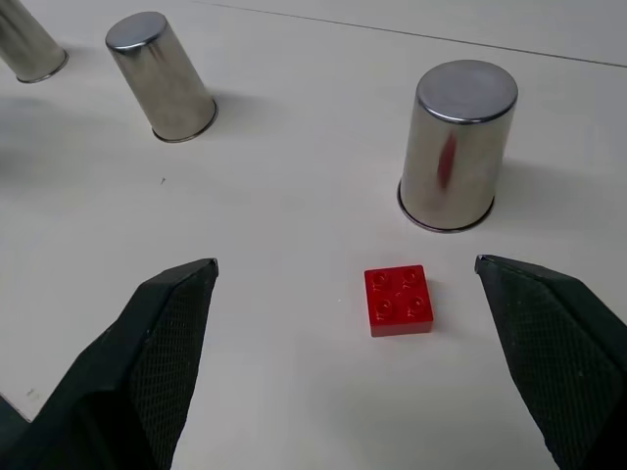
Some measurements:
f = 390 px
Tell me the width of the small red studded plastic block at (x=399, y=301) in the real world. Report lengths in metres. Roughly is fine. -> 0.03 m
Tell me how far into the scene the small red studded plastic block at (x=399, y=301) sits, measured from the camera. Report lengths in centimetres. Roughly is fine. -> 19 cm
